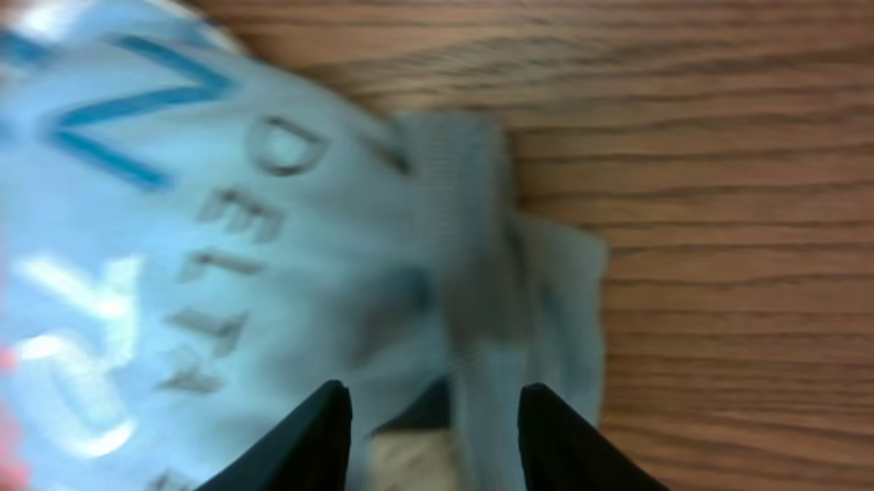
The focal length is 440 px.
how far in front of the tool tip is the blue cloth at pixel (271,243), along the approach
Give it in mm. About 17 mm along the axis.
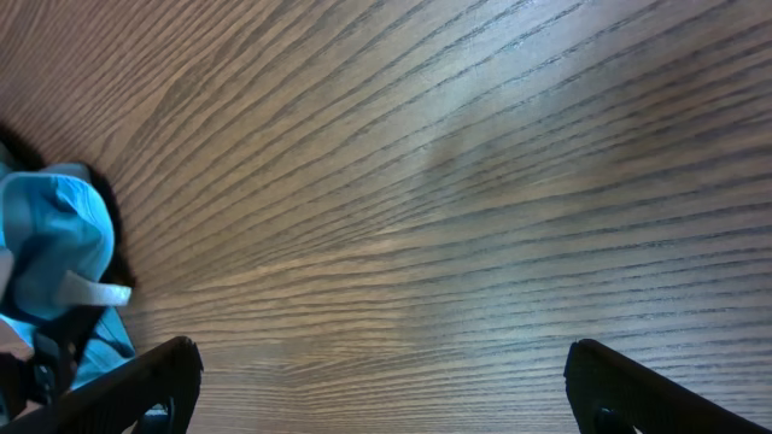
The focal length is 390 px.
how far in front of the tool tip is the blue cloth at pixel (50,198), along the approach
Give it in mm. About 189 mm along the axis.
